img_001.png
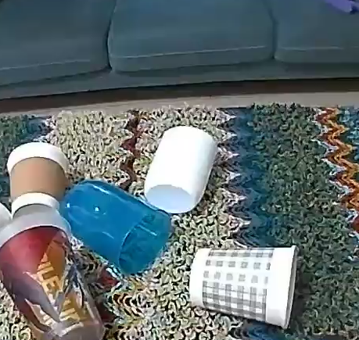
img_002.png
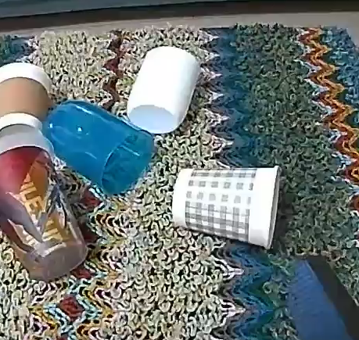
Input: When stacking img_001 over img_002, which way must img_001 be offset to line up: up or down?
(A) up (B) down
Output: (A)
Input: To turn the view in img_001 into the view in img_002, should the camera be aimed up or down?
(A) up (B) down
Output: (B)
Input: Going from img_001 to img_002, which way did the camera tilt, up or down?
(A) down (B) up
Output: (A)
